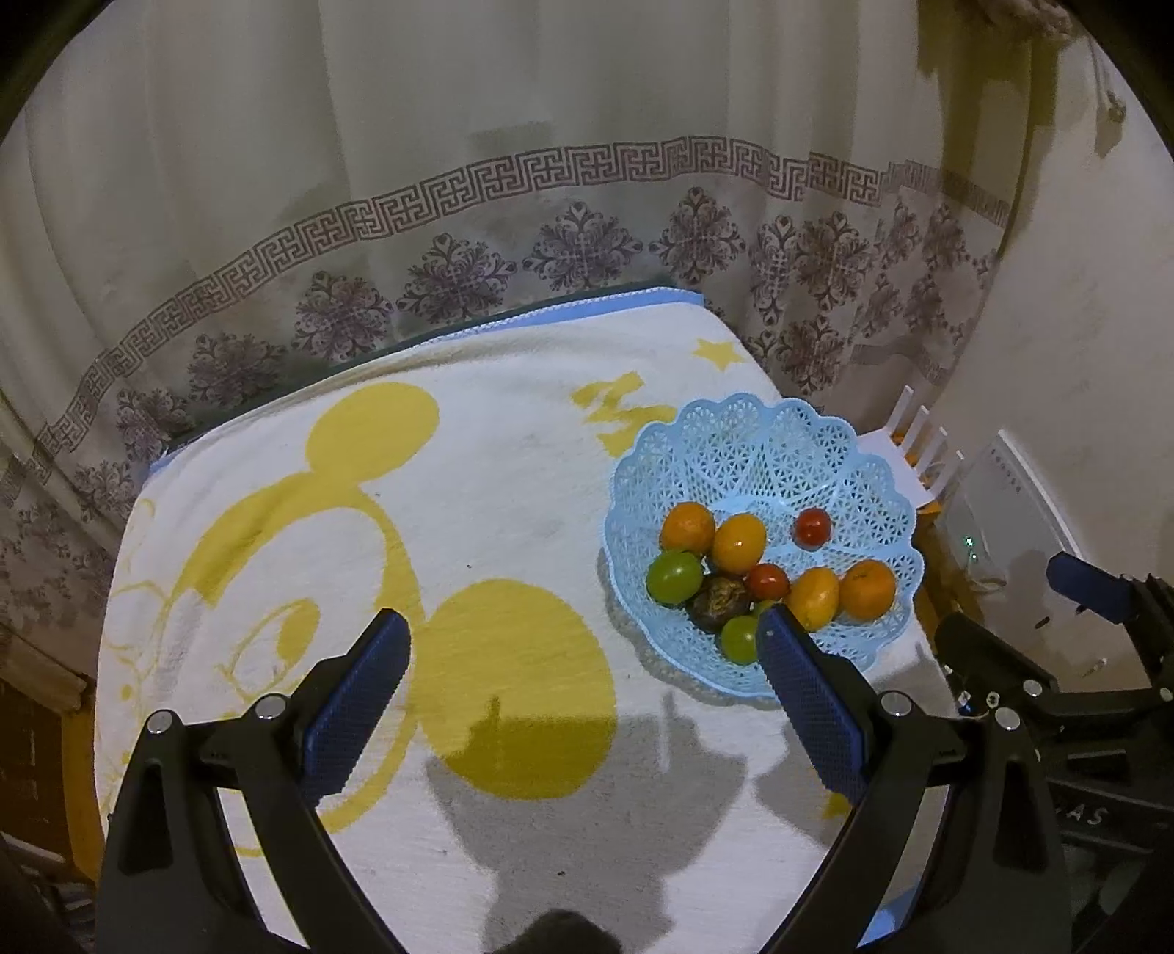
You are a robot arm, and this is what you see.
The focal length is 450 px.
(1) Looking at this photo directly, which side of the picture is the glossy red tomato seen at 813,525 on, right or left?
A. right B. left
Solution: A. right
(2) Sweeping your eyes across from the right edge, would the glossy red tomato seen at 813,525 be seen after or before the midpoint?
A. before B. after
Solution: A. before
